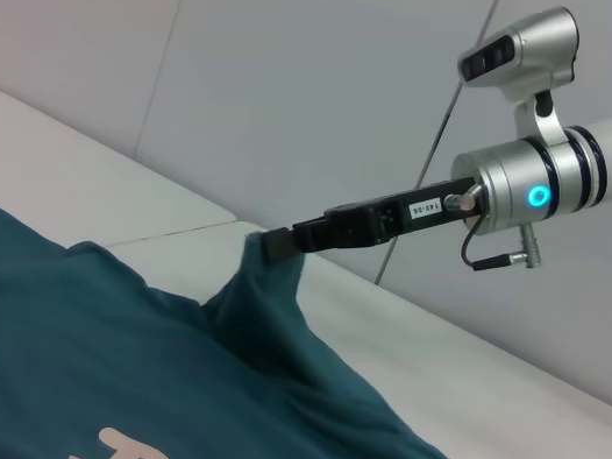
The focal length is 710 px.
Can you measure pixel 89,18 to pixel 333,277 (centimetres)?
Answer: roughly 49.5 centimeters
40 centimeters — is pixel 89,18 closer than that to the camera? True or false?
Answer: false
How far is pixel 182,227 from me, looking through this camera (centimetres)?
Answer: roughly 77.3 centimeters
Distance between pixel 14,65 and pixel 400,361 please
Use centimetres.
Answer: roughly 71.7 centimeters
